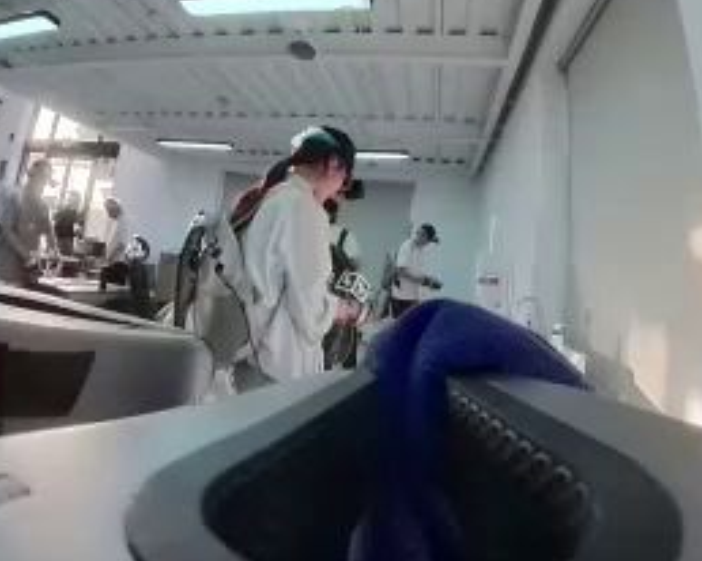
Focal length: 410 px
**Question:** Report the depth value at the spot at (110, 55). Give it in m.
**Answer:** 3.156

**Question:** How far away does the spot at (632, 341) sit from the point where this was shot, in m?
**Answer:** 1.448

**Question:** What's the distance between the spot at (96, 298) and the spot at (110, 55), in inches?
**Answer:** 83.4

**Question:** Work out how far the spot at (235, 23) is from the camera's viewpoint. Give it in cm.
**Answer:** 275.4

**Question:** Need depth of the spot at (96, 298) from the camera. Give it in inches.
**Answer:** 120.5

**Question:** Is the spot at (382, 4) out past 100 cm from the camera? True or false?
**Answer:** true

